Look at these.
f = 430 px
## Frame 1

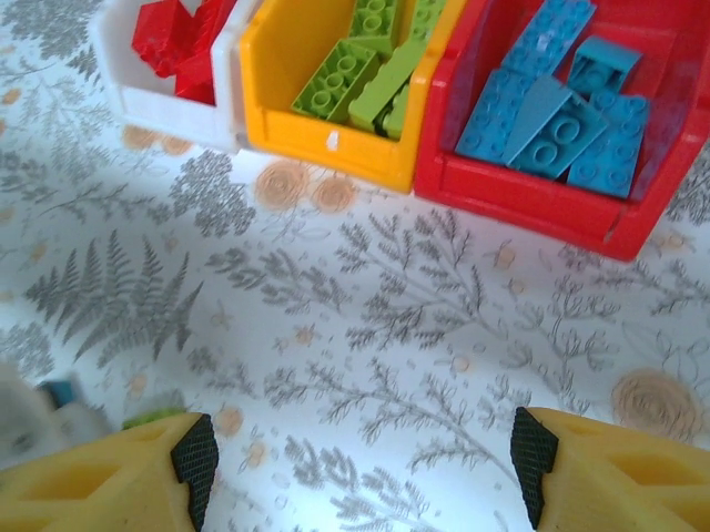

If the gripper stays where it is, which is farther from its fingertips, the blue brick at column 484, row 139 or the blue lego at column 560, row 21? The blue lego
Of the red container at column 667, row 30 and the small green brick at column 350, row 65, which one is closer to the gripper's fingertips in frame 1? The small green brick
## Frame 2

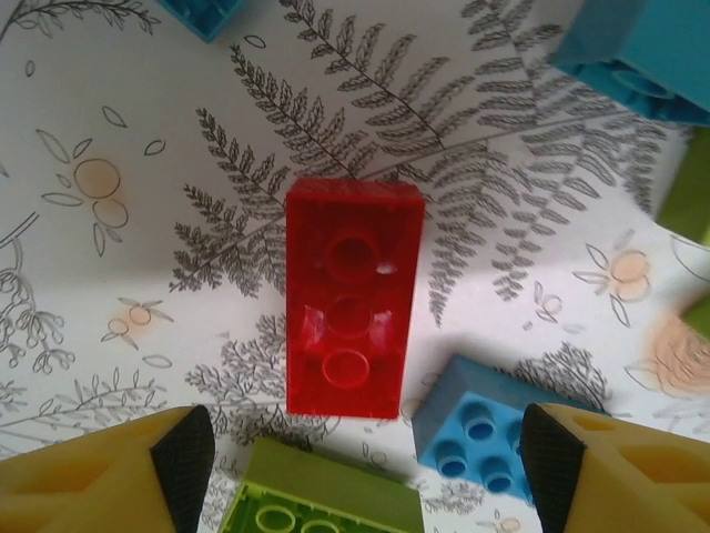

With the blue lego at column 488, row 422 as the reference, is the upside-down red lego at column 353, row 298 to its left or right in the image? Left
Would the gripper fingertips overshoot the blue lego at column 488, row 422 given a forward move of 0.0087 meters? No
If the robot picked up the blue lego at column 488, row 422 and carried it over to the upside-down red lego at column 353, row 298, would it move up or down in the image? Up
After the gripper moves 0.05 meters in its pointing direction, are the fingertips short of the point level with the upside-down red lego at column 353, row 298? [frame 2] No
